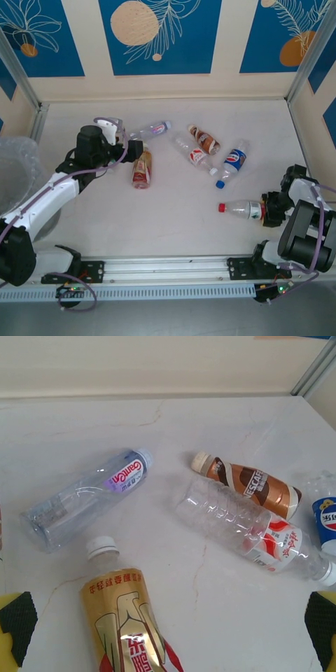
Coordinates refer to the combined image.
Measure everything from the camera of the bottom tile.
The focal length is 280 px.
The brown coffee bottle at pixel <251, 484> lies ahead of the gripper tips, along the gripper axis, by 29.4 cm.
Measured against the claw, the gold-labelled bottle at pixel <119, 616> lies left.
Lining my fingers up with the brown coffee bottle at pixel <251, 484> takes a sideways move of 12.0 cm to the right.
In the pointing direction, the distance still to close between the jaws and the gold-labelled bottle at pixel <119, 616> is 9.2 cm.
